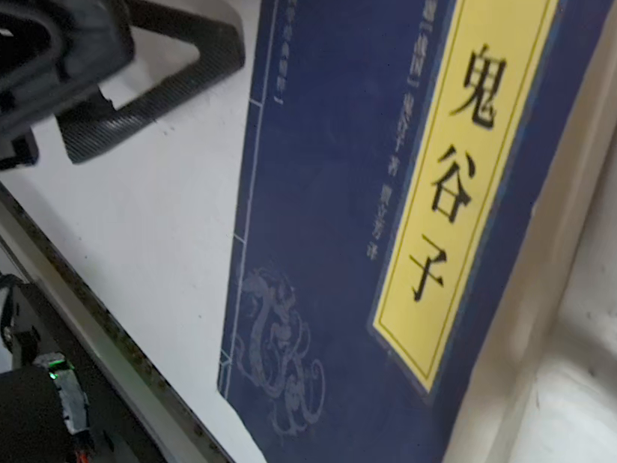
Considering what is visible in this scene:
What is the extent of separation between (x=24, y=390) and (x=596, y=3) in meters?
0.357

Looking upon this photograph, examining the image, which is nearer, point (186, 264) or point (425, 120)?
point (425, 120)

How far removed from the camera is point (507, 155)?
10.3 centimetres

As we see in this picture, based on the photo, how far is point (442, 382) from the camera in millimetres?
124

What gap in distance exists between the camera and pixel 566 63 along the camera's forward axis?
0.092 metres

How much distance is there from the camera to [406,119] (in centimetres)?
13.0

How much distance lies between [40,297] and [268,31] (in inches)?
11.91

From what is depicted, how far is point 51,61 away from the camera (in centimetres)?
13.6

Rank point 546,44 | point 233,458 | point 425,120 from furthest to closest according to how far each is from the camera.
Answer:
point 233,458 → point 425,120 → point 546,44

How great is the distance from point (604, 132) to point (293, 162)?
0.104 m

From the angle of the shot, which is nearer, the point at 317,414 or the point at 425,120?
the point at 425,120

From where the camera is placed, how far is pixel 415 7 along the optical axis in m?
0.124

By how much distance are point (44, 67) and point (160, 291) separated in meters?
0.164

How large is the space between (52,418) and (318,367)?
0.767 feet

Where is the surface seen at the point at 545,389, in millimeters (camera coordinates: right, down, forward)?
(62, 40, 122)

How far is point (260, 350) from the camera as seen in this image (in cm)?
20.5

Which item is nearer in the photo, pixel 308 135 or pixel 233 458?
pixel 308 135

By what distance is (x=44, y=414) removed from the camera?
0.346 m

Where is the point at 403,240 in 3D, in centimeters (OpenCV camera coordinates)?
(2.6, 0.2, 13.3)

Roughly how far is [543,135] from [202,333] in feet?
0.646

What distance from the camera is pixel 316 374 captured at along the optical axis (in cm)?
17.3

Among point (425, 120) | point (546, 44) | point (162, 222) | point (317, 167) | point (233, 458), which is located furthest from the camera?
point (162, 222)

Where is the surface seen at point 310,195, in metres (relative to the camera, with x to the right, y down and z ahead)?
(0.002, -0.011, 0.170)
